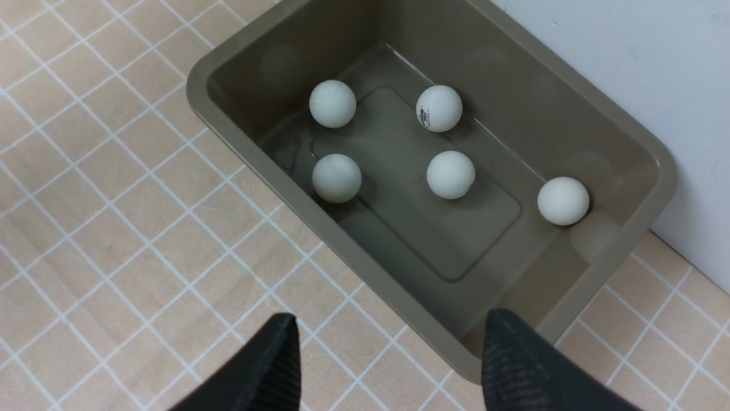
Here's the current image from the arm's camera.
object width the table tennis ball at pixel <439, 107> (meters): 0.04
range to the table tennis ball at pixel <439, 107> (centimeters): 44
